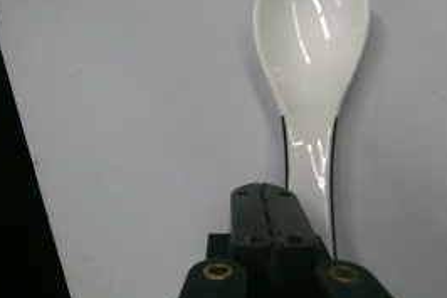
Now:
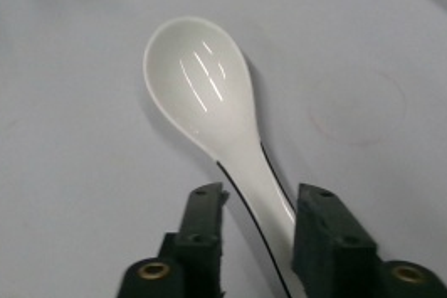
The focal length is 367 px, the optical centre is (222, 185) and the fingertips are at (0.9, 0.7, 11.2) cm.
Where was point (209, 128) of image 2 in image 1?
[297, 83]
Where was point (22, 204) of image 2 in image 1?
[92, 159]
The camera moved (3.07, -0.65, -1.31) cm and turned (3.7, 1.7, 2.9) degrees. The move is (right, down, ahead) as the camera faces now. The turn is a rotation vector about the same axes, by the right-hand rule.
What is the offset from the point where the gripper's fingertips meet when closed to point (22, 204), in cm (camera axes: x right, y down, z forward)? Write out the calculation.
Match in image 1: (92, 159)
Lens distortion: small
Without the rotation = (92, 159) rotated by (-3.7, -1.7, -2.9) degrees = (79, 190)
Parallax in x = 79 − 22 = 57 px
Pixels from centre = 79 − 222 = -143 px
Depth = (focal length × move right − pixels from centre × move ahead) ÷ parallax = (367 × 3.07 − (-143) × (-1.31)) ÷ 57 = (1126.69 − 187.33) ÷ 57 = 939.36 ÷ 57 = 16.5 cm
Right of the camera = (x − centre x) × depth ÷ focal length = (22 − 222) × 16.5 ÷ 367 = -9.0 cm
Down from the camera = (y − centre y) × depth ÷ focal length = (204 − 185) × 16.5 ÷ 367 = 0.9 cm
Offset = (right, down, depth) − fingertips = (-9.0, 0.9, 16.5) − (0.9, 0.7, 11.2) = (-9.9, 0.2, 5.3) cm
Between the fingers? no
